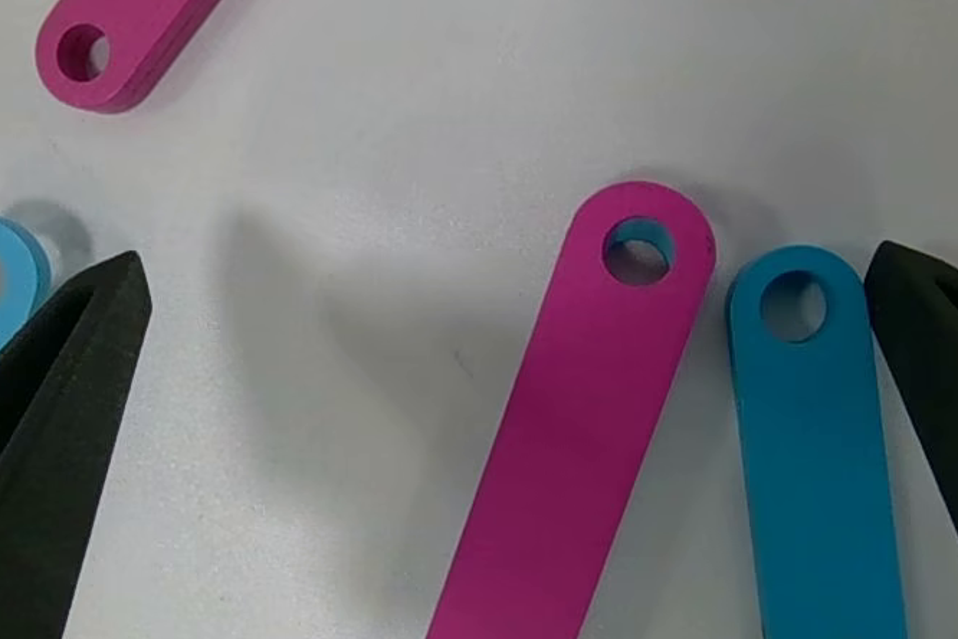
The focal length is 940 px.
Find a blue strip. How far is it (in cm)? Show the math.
Pixel: (807, 396)
Endpoints: (753, 542), (893, 525)
Size in the image = sqrt((893 - 753)^2 + (542 - 525)^2) = 141 px
Actual size: about 1.8 cm
Distance = focal length * actual size / size in the image = 940 * 1.8 / 141 = 12.0 cm
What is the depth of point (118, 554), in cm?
15.4
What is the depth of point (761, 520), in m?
0.128
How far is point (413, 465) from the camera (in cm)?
14.4
